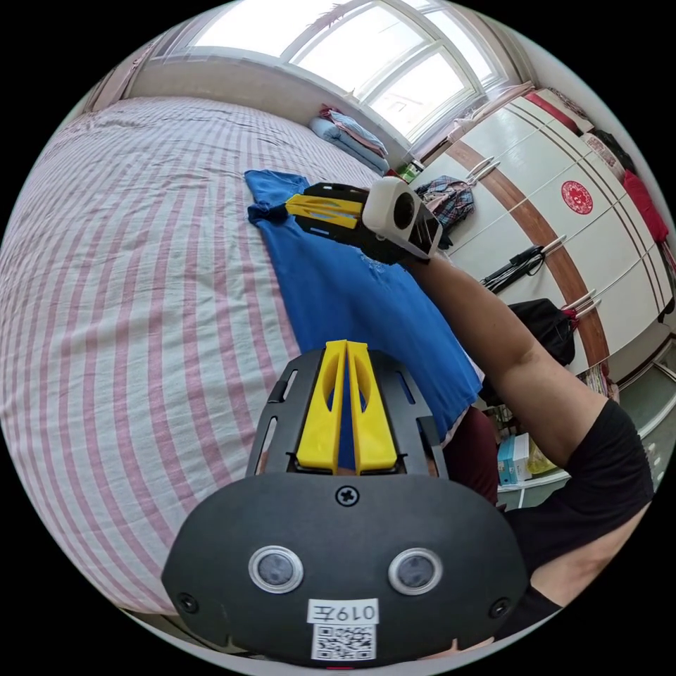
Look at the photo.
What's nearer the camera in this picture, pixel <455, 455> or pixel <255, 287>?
pixel <255, 287>

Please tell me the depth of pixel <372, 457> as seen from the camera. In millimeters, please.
63

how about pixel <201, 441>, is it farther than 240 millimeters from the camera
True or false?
false

